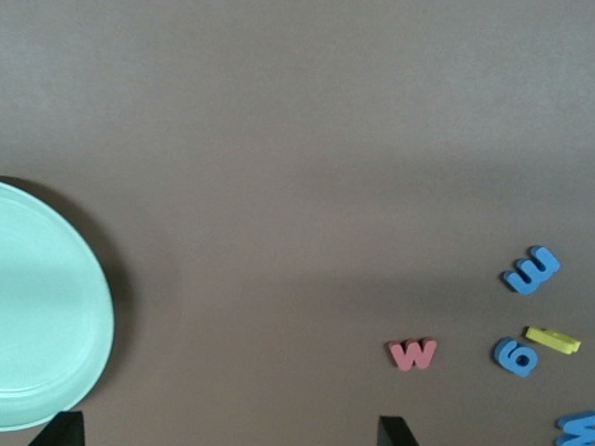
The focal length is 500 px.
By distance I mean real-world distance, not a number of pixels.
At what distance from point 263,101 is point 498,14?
169 millimetres

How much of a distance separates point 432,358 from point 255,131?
22.9 centimetres

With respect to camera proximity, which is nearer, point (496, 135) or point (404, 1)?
point (404, 1)

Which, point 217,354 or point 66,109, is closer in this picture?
point 66,109

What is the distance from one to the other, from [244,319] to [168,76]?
0.616ft

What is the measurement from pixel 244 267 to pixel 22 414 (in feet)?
0.689

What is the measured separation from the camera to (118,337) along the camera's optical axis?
37.8 centimetres

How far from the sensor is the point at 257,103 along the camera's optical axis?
352 mm

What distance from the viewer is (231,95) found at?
34.9 cm

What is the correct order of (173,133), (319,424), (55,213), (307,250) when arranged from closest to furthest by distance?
(55,213) → (173,133) → (307,250) → (319,424)

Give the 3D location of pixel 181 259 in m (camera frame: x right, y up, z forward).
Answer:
(-0.088, -0.028, 0.370)

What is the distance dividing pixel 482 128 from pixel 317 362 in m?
0.216

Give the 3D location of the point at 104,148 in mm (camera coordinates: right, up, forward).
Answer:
(-138, 54, 349)

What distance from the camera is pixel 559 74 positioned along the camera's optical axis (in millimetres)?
365

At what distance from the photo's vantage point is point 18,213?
0.348 m

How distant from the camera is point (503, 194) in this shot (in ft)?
1.249

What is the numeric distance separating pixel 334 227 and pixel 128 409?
22.5 cm

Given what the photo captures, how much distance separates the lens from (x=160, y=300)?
0.375 m

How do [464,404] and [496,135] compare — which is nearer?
[496,135]

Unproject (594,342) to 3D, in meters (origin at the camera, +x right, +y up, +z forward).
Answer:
(0.241, -0.098, 0.414)

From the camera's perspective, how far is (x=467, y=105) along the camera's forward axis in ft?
1.196

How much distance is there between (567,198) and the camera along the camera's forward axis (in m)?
0.385

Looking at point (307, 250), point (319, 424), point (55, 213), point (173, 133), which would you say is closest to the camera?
point (55, 213)
